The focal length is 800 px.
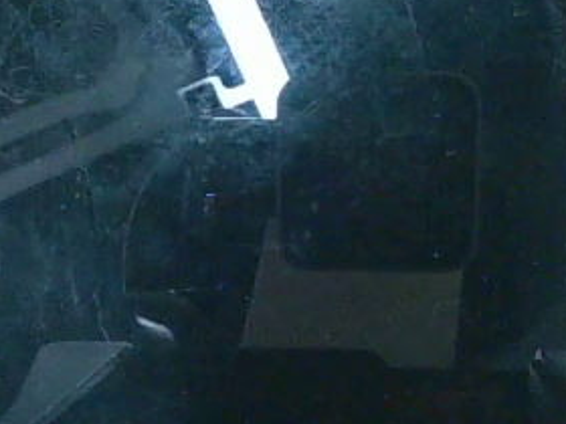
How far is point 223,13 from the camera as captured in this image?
0.266 ft

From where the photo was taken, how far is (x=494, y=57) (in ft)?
0.262

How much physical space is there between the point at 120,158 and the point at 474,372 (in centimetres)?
4.2

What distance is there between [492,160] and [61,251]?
45mm

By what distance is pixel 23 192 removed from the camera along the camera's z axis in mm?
83

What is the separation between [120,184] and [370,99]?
27mm

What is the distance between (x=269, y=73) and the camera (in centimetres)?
8.1

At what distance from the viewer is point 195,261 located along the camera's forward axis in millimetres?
82

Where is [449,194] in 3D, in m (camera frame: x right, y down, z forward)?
(0.017, -0.002, 0.080)

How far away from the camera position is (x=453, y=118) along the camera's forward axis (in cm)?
8.0

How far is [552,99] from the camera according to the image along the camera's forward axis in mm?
80

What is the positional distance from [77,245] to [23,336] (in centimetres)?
1.1

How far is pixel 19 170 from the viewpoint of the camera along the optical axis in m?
0.083

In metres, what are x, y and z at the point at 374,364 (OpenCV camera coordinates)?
(0.009, 0.016, 0.081)

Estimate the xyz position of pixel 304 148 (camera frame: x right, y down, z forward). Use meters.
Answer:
(0.002, -0.006, 0.081)

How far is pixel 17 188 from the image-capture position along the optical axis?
83 mm
